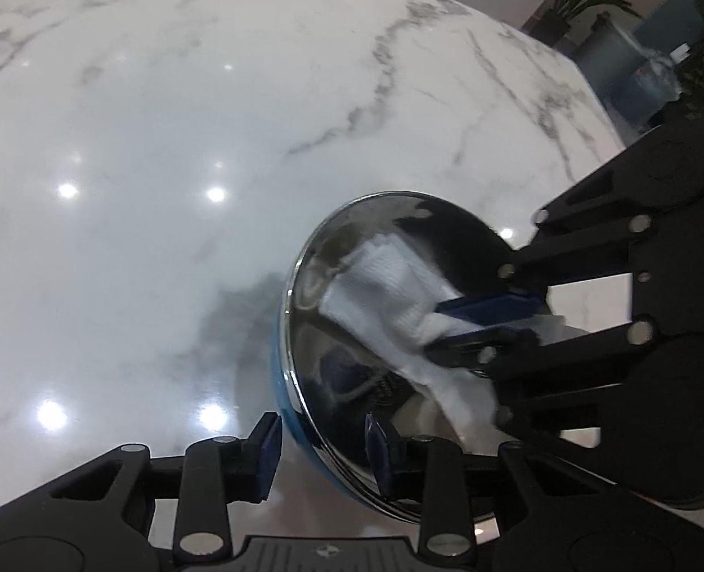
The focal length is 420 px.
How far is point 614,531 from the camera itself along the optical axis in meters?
0.053

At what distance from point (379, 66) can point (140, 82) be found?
187mm

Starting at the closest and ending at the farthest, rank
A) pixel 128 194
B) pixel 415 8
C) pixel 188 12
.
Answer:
pixel 128 194 < pixel 188 12 < pixel 415 8

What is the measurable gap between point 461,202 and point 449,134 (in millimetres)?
68

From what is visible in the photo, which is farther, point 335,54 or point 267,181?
point 335,54

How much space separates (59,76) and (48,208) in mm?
111

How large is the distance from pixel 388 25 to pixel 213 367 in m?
0.354

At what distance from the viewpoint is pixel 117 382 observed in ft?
0.516

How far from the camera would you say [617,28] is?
1.182 m

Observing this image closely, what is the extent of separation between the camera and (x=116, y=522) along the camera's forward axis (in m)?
0.055

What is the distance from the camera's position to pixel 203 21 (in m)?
0.265

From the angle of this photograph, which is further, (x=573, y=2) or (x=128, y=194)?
(x=573, y=2)

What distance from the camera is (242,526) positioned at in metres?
0.154

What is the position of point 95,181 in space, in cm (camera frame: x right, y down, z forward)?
(-13.3, -5.8, 18.7)

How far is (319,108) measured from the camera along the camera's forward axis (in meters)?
0.266

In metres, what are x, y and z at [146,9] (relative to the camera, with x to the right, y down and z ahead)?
(-0.156, -0.225, 0.251)

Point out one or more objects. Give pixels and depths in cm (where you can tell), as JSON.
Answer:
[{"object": "shiny steel bowl", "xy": [346, 353]}, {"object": "white marble table", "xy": [92, 172], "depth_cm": 18.8}, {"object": "grey bin", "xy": [609, 61], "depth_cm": 128.4}, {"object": "towel", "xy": [390, 291]}]

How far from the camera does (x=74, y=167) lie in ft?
0.607
